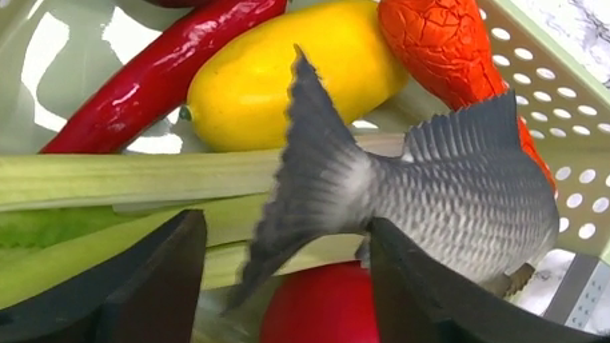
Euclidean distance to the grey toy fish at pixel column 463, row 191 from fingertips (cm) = 6
